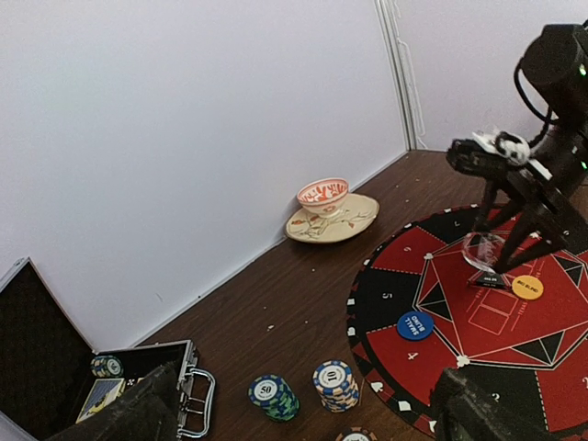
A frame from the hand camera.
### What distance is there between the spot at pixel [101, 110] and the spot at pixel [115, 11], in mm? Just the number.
178

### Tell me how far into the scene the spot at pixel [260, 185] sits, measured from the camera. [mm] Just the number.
634

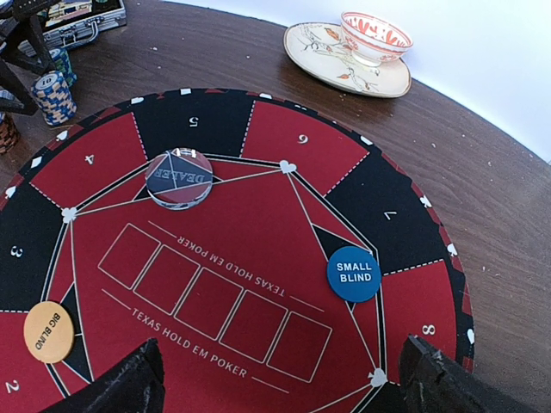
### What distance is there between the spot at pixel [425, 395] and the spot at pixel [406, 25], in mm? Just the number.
501

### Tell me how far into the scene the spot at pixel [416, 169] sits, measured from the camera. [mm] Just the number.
315

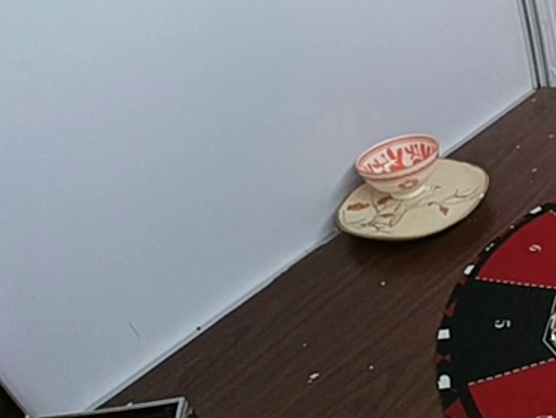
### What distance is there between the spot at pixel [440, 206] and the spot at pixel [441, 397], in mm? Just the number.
294

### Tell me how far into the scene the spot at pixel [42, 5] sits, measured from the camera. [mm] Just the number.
455

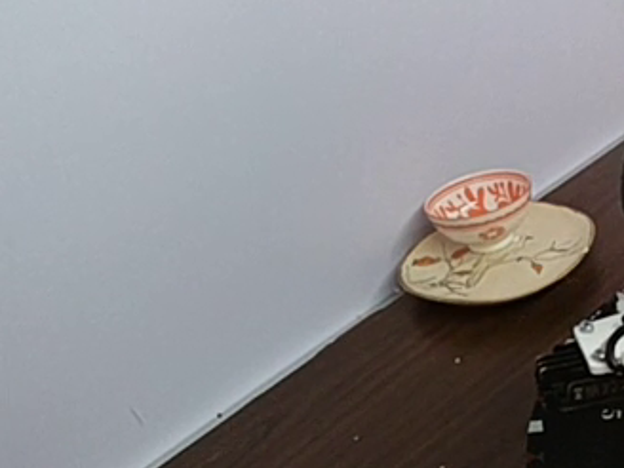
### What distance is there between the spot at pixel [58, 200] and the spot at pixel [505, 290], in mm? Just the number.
401

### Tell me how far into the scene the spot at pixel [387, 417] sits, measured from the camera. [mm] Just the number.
489

